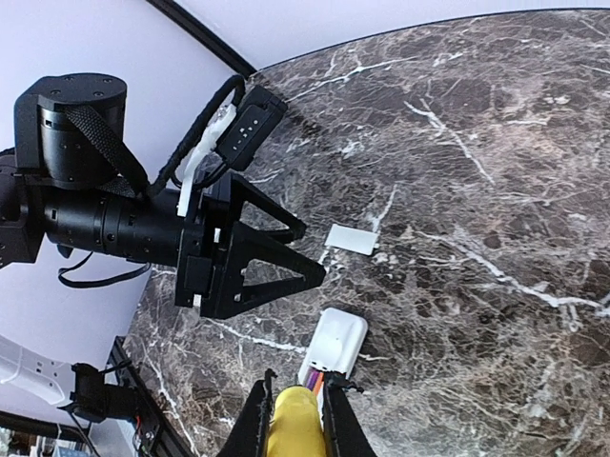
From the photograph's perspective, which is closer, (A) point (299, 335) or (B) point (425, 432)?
(B) point (425, 432)

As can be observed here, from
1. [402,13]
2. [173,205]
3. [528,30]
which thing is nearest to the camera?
[173,205]

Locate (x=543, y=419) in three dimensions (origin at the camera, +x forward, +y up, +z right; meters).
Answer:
(0.160, -0.137, 0.179)

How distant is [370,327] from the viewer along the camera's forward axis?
290mm

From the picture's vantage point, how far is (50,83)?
0.14m

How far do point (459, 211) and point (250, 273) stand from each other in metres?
0.27

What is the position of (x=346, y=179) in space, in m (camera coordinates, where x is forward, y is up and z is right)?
(0.388, 0.060, 0.061)

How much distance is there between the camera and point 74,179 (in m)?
0.16

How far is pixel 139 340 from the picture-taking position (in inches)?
22.22

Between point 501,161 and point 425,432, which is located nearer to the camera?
point 425,432

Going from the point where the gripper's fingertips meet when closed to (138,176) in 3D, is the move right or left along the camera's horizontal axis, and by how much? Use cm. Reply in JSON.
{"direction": "left", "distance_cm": 9.9}

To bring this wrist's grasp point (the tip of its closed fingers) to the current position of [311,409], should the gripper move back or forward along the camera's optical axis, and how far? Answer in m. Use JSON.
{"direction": "back", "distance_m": 0.018}

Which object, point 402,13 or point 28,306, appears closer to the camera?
point 402,13

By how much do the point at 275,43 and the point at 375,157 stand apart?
17.36 inches

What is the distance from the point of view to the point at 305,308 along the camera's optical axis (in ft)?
1.14

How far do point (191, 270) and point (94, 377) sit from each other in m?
0.40

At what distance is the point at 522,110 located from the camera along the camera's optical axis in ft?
0.87

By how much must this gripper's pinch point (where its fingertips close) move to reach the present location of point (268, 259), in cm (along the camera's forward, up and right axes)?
(10.6, 3.3, -1.7)

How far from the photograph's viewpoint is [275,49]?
0.66 m

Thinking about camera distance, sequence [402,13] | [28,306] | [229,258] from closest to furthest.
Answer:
[229,258] < [402,13] < [28,306]

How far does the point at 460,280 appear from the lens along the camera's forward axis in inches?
9.94

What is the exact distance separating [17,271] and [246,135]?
612mm

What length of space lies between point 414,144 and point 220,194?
23.1 centimetres

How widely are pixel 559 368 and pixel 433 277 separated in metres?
0.14

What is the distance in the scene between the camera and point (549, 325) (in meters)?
0.19

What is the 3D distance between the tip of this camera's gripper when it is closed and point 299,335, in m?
0.25

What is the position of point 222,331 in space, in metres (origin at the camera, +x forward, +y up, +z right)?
(0.419, -0.138, -0.099)
